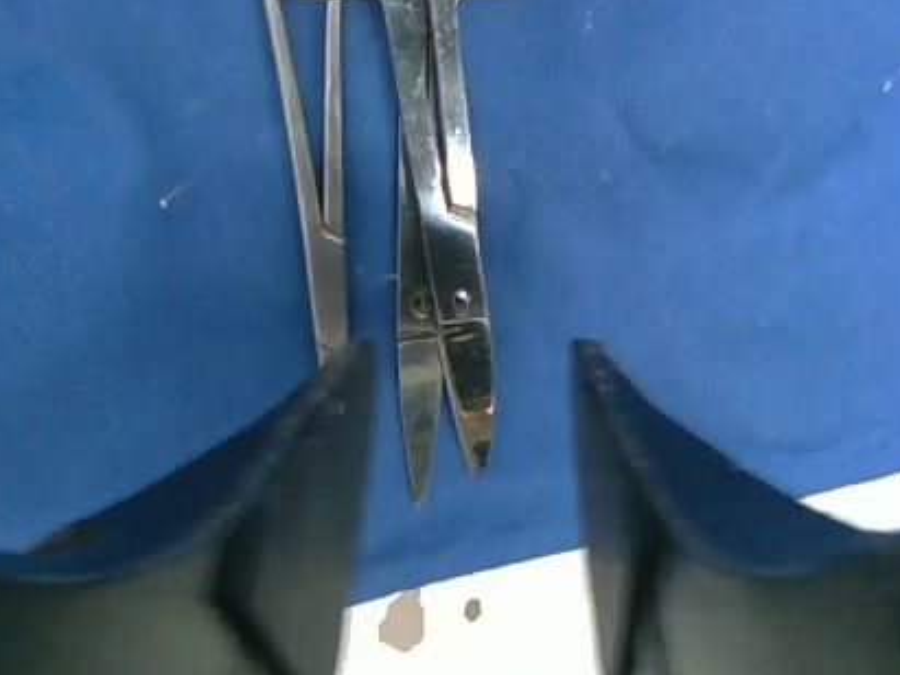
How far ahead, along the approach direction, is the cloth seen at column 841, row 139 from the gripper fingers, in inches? Approximately 2.1 inches.
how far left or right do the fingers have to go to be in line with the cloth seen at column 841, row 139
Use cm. Looks like 7.8 centimeters right.
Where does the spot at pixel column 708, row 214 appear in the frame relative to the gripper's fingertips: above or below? In the frame, the spot at pixel column 708, row 214 is above the gripper's fingertips.
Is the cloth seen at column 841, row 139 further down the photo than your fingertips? No.
